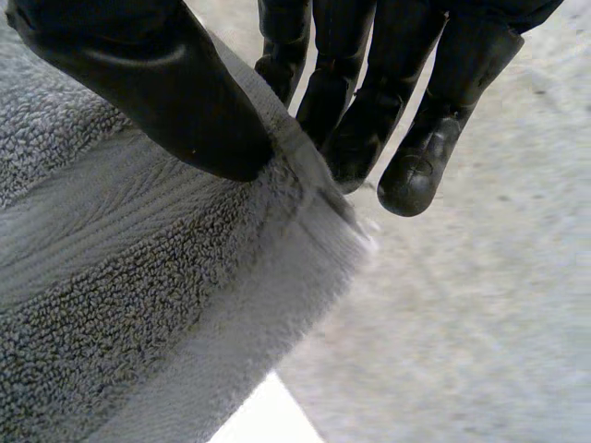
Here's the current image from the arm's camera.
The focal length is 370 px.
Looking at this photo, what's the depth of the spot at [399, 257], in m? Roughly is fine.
Around 0.54 m.

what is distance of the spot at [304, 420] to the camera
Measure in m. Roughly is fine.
0.59 m from the camera.

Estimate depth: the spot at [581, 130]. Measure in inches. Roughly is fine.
Roughly 18 in.

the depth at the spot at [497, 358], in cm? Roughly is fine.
Approximately 51 cm.

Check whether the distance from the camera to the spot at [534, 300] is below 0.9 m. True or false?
True

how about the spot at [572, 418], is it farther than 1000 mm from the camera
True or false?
False

